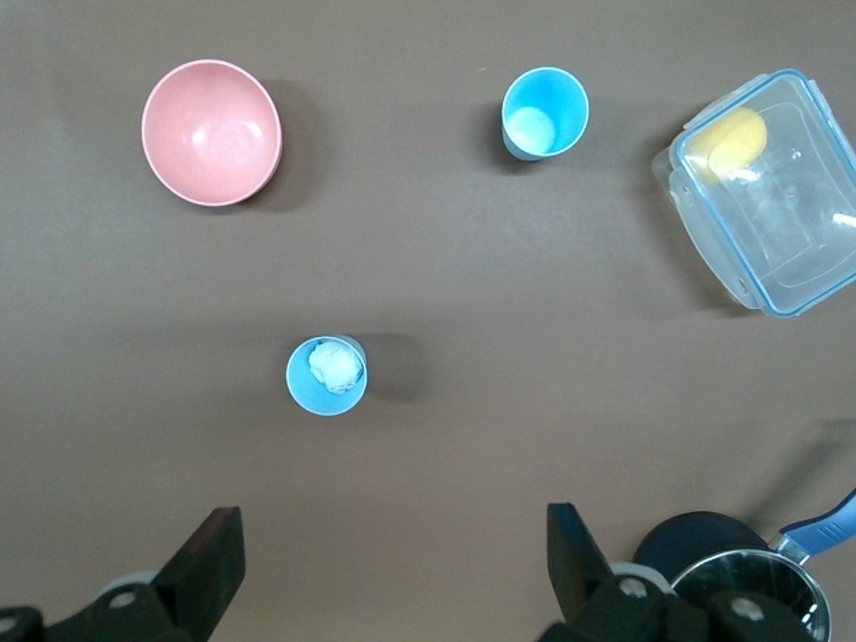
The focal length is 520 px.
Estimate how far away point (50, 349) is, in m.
0.572
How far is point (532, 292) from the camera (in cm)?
55.1
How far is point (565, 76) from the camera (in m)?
0.455
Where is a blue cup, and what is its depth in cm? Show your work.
Position in the image: (545, 106)
Endpoints: (541, 67), (549, 156)
Size in the image = √((549 − 541)² + (156 − 67)²) = 89 px
Physical size ≈ 8.9 cm
Distance from the camera = focal length × physical size ÷ size in the image = 520 × 8.9 ÷ 89 = 52.0 cm
